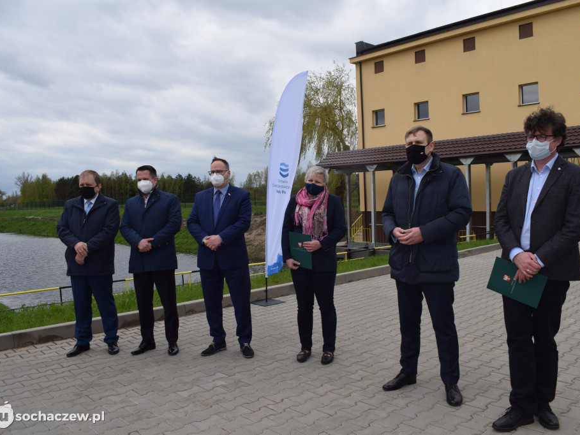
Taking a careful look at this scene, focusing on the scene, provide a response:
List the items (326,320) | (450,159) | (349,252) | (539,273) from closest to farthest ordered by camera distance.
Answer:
(539,273) → (326,320) → (349,252) → (450,159)

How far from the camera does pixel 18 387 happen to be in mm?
4501

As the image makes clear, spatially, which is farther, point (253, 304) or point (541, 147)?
point (253, 304)

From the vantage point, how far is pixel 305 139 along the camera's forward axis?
3423cm

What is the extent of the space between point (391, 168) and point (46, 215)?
58528mm

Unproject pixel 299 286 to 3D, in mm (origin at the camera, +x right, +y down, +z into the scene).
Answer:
(104, 738, 4999)

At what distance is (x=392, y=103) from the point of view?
30073 millimetres

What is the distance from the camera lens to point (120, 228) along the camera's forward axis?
5.66 m

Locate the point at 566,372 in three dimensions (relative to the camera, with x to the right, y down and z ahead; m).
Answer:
(2.62, 1.46, 4.33)

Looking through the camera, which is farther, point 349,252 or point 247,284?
point 349,252

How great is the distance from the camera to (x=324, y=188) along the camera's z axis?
16.6 feet

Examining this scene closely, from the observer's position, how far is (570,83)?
23.0 metres

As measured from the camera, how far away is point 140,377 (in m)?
4.64

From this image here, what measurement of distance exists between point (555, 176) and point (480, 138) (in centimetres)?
1857

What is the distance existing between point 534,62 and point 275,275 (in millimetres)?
21368

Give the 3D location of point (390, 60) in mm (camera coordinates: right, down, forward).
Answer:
(6576, -10209, 30107)

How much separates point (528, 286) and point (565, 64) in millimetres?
24781

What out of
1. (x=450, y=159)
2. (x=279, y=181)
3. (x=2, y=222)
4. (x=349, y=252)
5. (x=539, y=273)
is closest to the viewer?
(x=539, y=273)

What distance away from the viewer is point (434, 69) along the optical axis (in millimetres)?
27950

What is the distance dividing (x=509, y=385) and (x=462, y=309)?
3087mm

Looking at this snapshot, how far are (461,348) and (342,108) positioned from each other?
31.1 metres

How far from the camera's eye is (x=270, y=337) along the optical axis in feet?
19.6

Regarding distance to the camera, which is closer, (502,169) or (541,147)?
(541,147)
